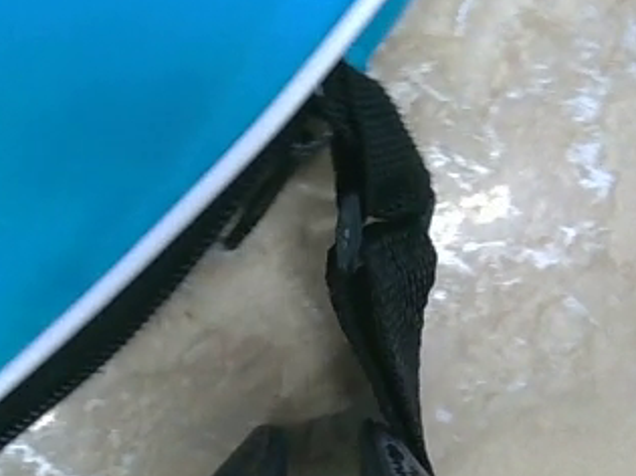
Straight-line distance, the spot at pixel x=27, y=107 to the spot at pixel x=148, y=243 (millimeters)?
~25 mm

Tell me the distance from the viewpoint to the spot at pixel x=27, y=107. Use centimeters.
~10.9 cm

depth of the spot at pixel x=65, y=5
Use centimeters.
~10.7 cm

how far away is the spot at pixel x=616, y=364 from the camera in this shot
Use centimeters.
~15.7 cm

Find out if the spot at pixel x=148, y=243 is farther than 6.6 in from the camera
no

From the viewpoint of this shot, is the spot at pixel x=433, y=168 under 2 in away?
no

